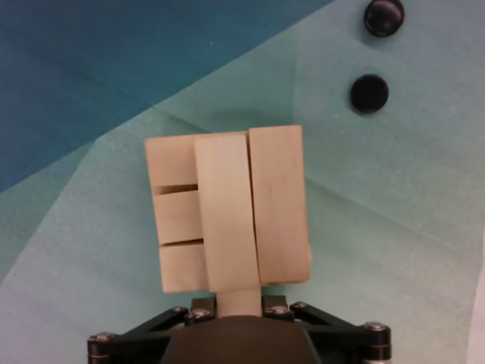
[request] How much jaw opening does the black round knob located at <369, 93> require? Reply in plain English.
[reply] Probably around 2.2 cm.
